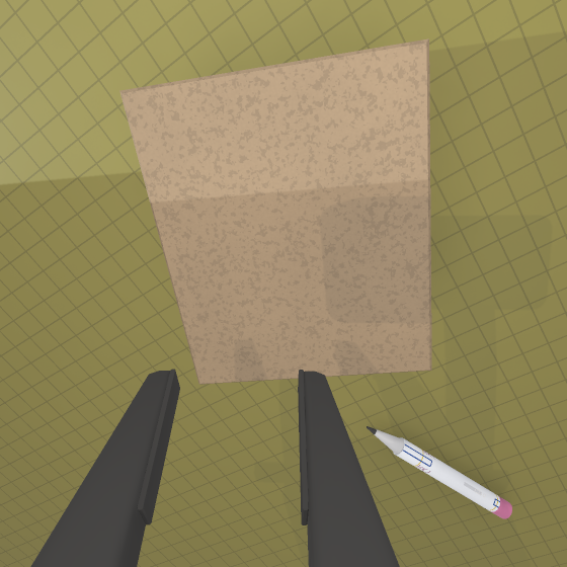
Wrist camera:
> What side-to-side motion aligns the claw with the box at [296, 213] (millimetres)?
14mm right
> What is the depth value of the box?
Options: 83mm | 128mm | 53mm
128mm
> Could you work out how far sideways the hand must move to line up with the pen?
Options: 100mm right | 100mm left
100mm right
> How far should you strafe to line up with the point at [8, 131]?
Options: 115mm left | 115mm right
115mm left
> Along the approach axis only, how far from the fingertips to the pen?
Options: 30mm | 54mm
54mm
